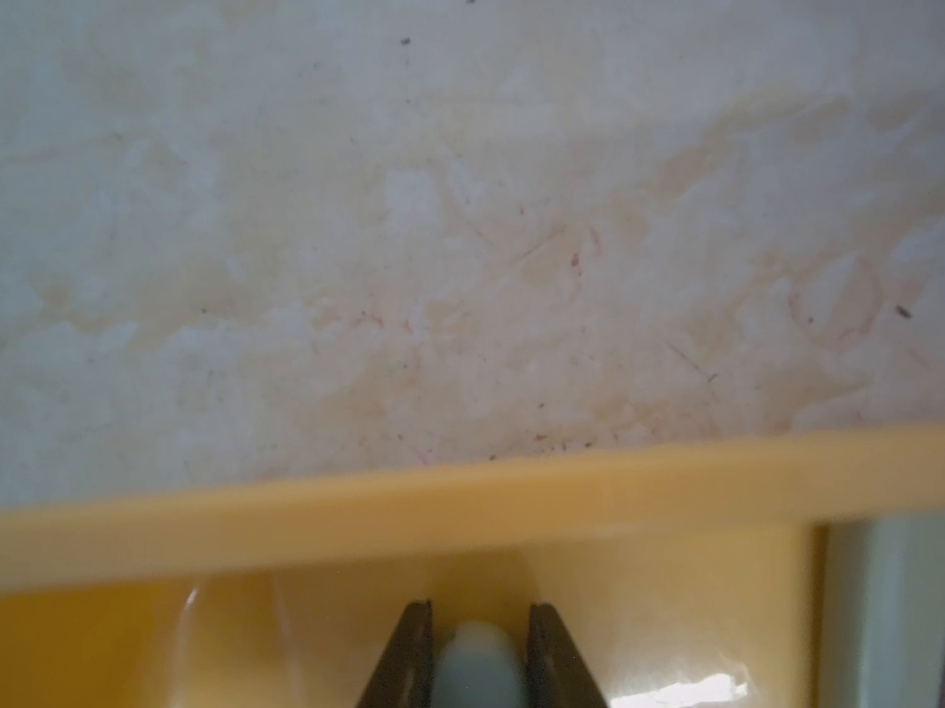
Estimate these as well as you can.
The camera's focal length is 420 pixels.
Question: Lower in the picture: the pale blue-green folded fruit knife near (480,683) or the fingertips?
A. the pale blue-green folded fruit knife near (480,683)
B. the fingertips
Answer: A

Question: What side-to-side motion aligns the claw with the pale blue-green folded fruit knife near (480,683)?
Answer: Right: 0.4 centimetres

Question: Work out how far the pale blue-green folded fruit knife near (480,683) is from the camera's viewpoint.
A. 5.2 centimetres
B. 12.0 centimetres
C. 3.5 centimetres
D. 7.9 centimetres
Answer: D

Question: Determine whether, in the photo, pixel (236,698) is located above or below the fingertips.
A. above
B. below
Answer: B

